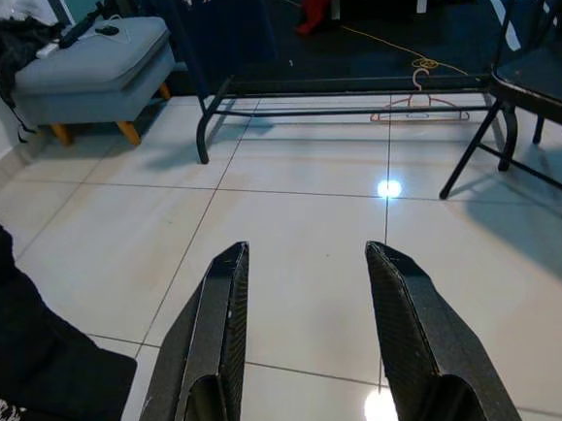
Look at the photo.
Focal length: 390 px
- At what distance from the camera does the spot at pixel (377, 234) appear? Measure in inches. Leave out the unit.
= 41.3
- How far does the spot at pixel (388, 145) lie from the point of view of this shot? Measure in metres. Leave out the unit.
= 1.305
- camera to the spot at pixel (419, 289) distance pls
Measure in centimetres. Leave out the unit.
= 8.5
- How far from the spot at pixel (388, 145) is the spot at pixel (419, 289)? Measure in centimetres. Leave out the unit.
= 128.3
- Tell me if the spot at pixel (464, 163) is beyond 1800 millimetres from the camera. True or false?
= False
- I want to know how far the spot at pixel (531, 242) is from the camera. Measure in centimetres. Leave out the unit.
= 97.4
